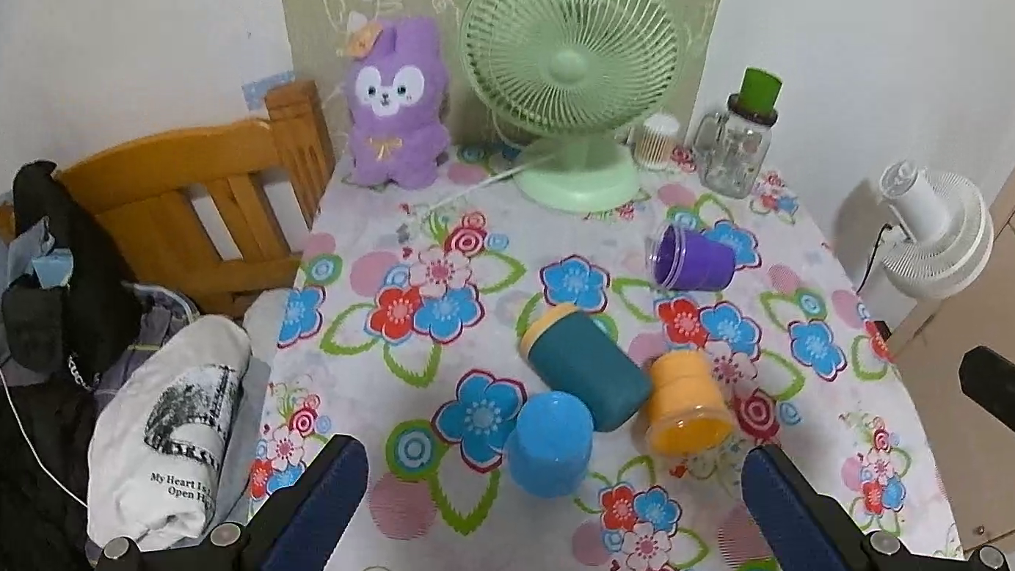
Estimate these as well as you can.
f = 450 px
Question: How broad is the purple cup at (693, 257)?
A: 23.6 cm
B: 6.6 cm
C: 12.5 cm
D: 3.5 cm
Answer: B

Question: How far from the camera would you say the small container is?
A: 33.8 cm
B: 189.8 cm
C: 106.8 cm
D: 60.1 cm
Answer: D

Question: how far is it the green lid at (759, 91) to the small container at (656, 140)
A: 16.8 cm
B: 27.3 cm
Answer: A

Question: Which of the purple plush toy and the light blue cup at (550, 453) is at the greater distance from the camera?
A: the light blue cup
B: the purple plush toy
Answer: B

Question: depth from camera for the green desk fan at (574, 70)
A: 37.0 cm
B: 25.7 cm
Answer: A

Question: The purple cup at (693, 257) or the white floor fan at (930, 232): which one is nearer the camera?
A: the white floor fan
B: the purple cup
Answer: B

